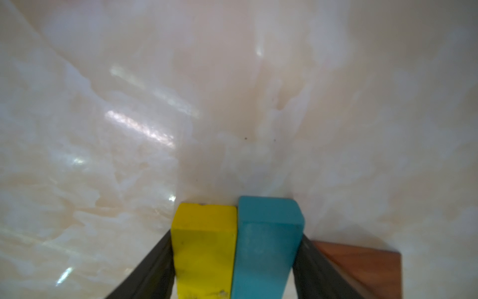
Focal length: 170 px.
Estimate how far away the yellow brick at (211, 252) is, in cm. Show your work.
Real span ~ 2.9 cm
Endpoints: (173, 250), (234, 254)
Apparent span = sqrt((234 - 173)**2 + (254 - 250)**2) = 61 px
Depth = focal length * real span / apparent span = 170 * 2.9 / 61 = 8.1 cm
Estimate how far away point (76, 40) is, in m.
0.06
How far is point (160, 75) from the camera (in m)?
0.07
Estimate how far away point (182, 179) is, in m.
0.08
